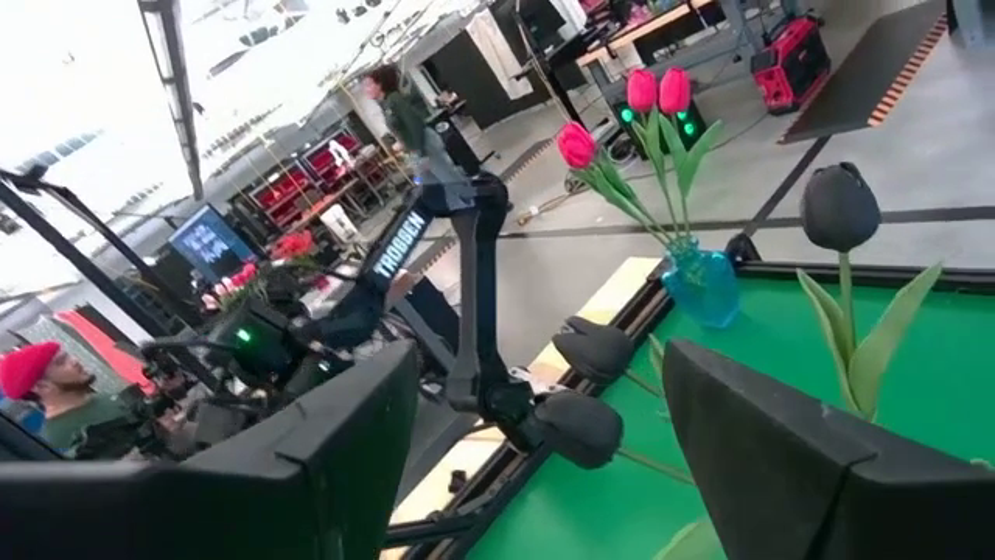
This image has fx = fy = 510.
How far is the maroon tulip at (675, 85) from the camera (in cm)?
52.1
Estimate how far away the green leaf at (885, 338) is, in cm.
26.6
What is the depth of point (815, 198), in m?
0.26
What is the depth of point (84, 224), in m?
2.21
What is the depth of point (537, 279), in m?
3.31
